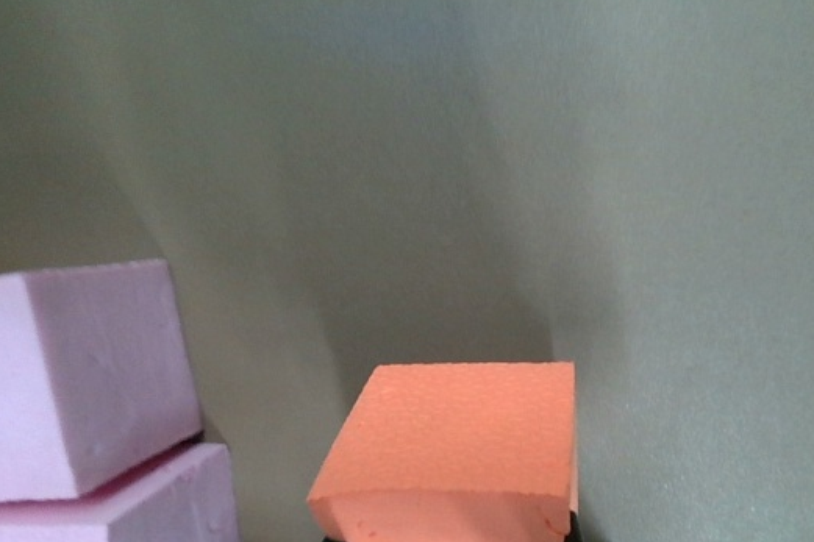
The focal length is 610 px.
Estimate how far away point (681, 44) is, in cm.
18.1
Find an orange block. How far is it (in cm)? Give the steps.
Pixel: (447, 480)
Endpoints: (322, 527), (567, 527)
Size in pixels = 567 - 322 = 245 px
Real size ≈ 5.2 cm
Distance = focal length × real size / size in pixels = 610 × 5.2 / 245 = 12.9 cm
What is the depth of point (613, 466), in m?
0.206
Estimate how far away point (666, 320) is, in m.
0.196
